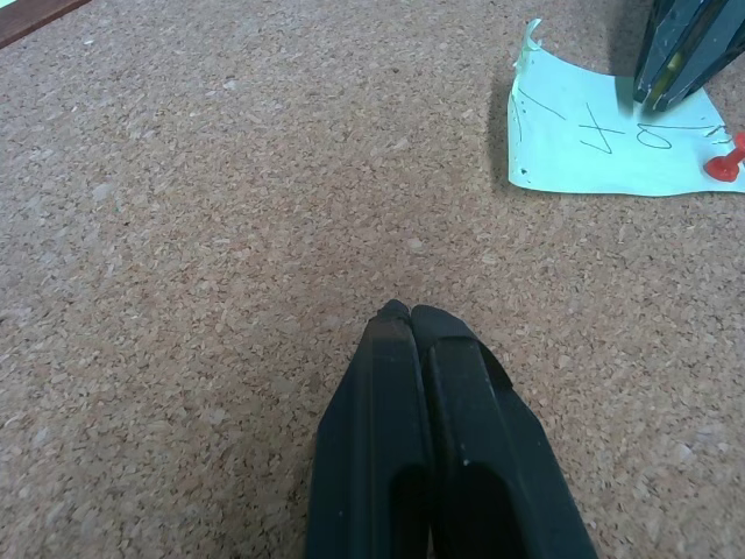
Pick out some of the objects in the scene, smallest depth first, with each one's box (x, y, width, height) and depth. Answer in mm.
- cork board: [0, 0, 745, 559], 124 mm
- light green paper note: [508, 20, 237, 176], 141 mm

